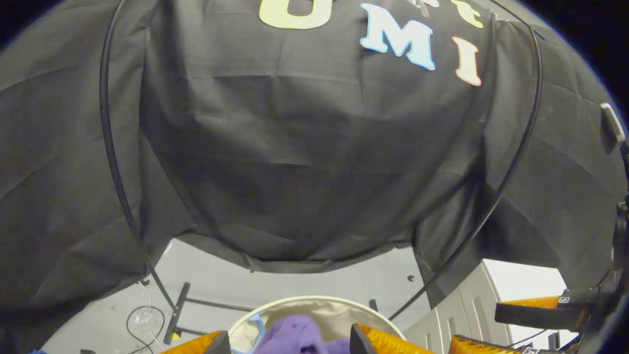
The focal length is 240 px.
Operator: Report the depth value at the surface at (440, 245). [cm] No need to be exact.
Robot: 111 cm
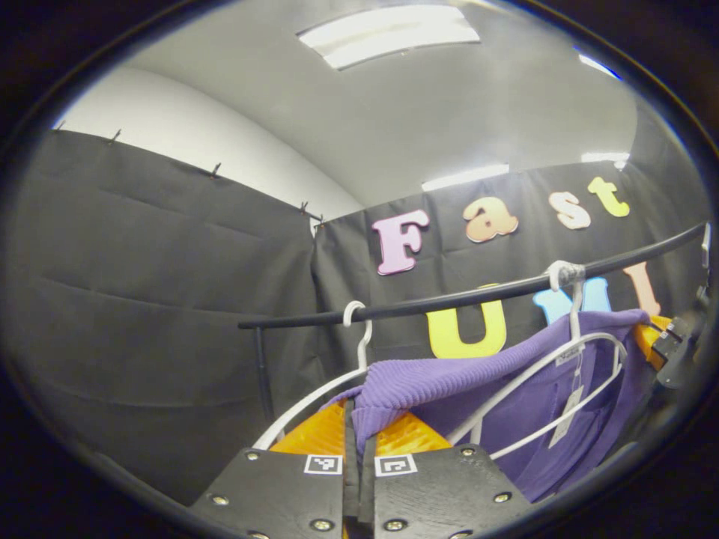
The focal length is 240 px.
Operator: Report the depth value at the purple sweater at (473, 382). [cm] No need to be exact.
Robot: 11 cm
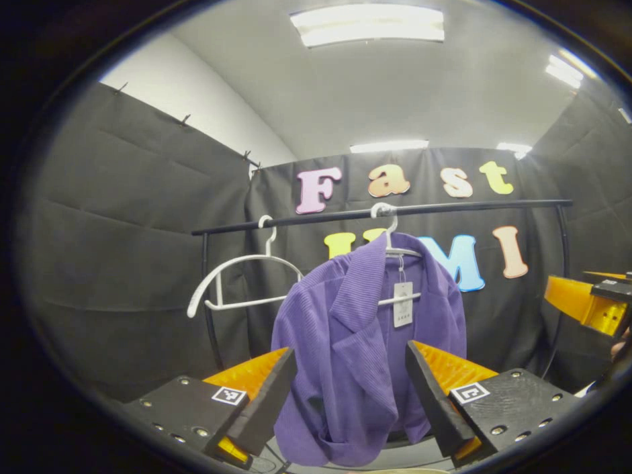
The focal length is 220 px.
Operator: Report the depth value at the surface at (504, 204). [cm] No need to be exact.
Robot: 28 cm
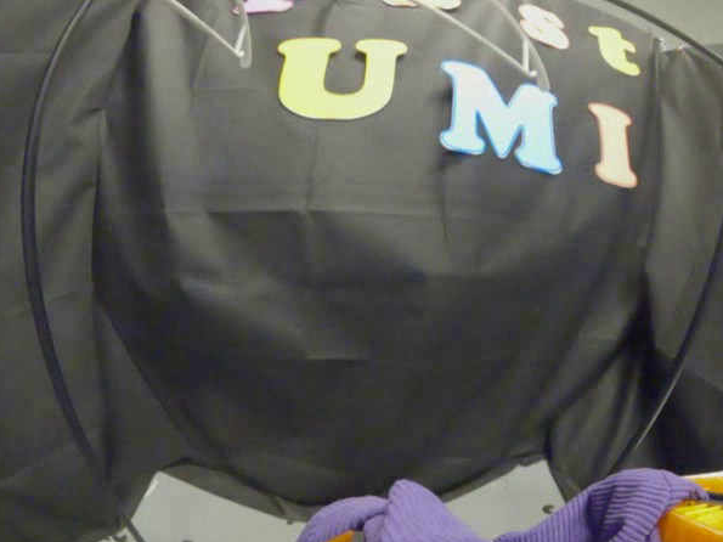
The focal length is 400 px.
Operator: Report the depth value at the surface at (356, 467). [cm] No need to be exact.
Robot: 92 cm
